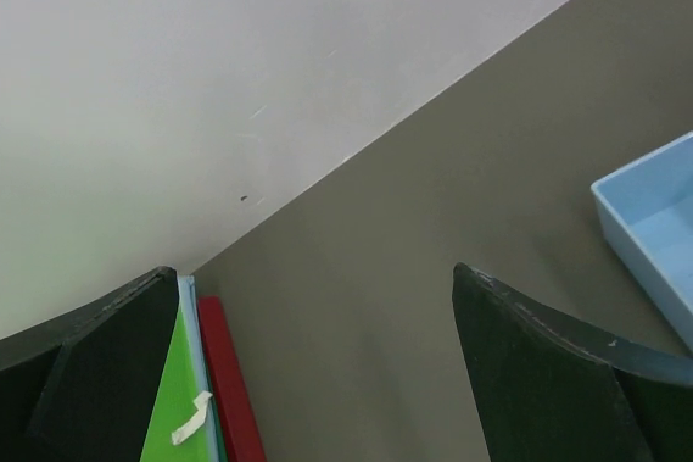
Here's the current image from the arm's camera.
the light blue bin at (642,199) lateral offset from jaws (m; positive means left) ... -0.186
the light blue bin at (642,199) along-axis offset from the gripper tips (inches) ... 3.9
